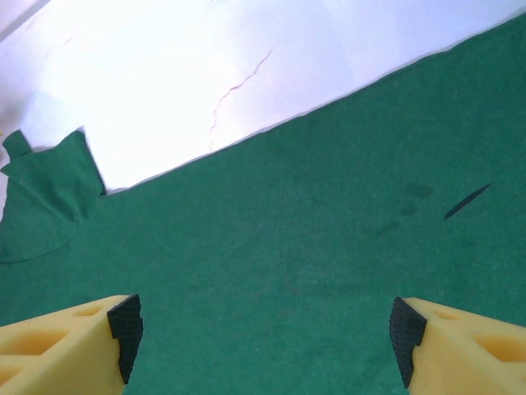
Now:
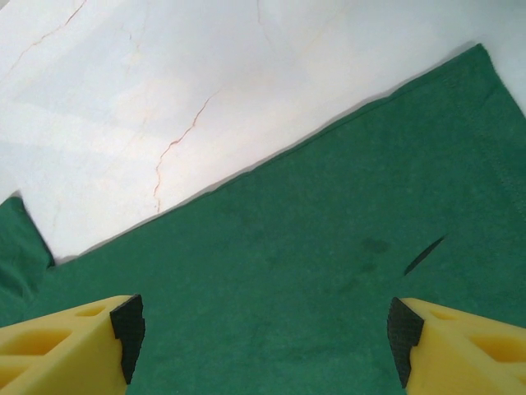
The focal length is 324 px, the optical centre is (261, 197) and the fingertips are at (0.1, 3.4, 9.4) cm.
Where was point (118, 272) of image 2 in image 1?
[165, 204]
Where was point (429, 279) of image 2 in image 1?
[469, 225]
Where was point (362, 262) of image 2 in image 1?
[404, 205]
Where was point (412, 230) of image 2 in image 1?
[457, 176]
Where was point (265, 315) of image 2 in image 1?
[300, 252]
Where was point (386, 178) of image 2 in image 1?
[437, 127]
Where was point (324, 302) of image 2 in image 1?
[361, 242]
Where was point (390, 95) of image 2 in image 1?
[450, 50]
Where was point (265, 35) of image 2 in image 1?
out of view
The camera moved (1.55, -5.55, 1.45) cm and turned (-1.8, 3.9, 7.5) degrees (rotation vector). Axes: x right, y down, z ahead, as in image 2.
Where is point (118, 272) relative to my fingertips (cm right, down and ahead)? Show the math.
In image 1: (165, 204)
Lens distortion: small
Without the rotation = (165, 204) rotated by (1.8, -3.9, -7.5) degrees = (142, 208)
Shift in y = 208 - 272 = -64 px
Pixels from centre = 208 - 197 = 11 px
Depth = (focal length * move down - pixels from centre * move ahead) / shift = (324 * (-5.55) - 11 * 1.45) / (-64) = (-1798.2 - 15.95) / (-64) = -1814.15 / (-64) = 28.3 cm
Right of the camera = (x - centre x) * depth / focal length = (118 - 261) * 28.3 / 324 = -12.5 cm
Down from the camera = (y - centre y) * depth / focal length = (272 - 197) * 28.3 / 324 = 6.6 cm
From the fingertips = (right, down, depth) - fingertips = (-12.5, 6.6, 28.3) - (0.1, 3.4, 9.4) = (-12.6, 3.2, 18.9) cm
Is that point where the fingertips would close? no
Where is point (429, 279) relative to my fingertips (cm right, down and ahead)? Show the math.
In image 1: (469, 225)
Lens distortion: small
Without the rotation = (469, 225) rotated by (1.8, -3.9, -7.5) degrees = (440, 189)
Shift in y = 189 - 279 = -90 px
Pixels from centre = 189 - 197 = -8 px
Depth = (focal length * move down - pixels from centre * move ahead) / shift = (324 * (-5.55) - (-8) * 1.45) / (-90) = (-1798.2 - (-11.6)) / (-90) = -1786.6 / (-90) = 19.9 cm
Right of the camera = (x - centre x) * depth / focal length = (429 - 261) * 19.9 / 324 = 10.3 cm
Down from the camera = (y - centre y) * depth / focal length = (279 - 197) * 19.9 / 324 = 5.0 cm
From the fingertips = (right, down, depth) - fingertips = (10.3, 5.0, 19.9) - (0.1, 3.4, 9.4) = (10.2, 1.6, 10.5) cm
Is that point where the fingertips would close? no
